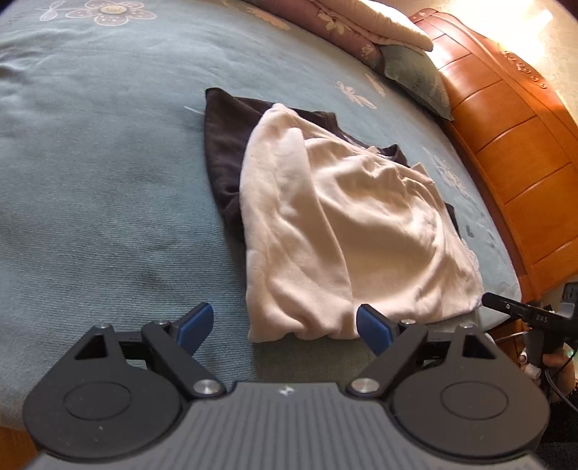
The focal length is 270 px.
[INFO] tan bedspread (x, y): not in the image
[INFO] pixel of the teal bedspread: <90, 181>
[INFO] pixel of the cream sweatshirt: <346, 231>
